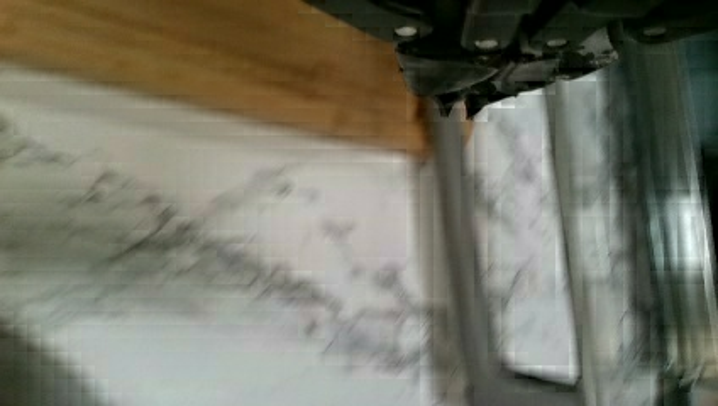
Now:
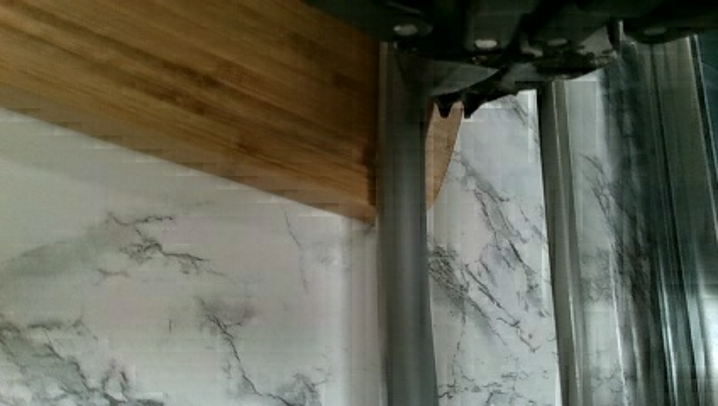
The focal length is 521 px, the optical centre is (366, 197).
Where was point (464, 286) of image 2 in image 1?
[493, 198]
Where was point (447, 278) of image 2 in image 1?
[480, 192]
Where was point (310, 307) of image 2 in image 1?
[389, 220]
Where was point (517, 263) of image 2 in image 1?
[531, 178]
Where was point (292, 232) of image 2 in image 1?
[372, 170]
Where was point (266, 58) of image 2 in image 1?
[348, 51]
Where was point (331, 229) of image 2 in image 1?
[397, 165]
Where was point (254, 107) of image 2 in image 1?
[345, 87]
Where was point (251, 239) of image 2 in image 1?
[348, 177]
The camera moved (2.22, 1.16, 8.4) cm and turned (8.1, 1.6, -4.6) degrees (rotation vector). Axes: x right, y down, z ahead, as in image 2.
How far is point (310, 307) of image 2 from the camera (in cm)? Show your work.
Match in image 1: (389, 220)
Lens distortion: small
With the camera's turn undone = (389, 220) rotated by (-8.1, -1.6, 4.6) degrees = (370, 296)
Disparity in x = 370 - 310 = 60 px
Pixels from centre = 370 - 366 = 4 px
Depth = (focal length * move right - pixels from centre * move ahead) / disparity = (521 * 2.22 - 4 * 8.4) / 60 = (1156.62 - 33.6) / 60 = 1123.02 / 60 = 18.7 cm
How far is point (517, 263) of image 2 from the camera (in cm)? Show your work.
Match in image 1: (531, 178)
Lens distortion: small
With the camera's turn undone = (531, 178) rotated by (-8.1, -1.6, 4.6) degrees = (514, 264)
Disparity in x = 514 - 517 = -3 px, too small to triangulate
Depth ~ 25.4 cm
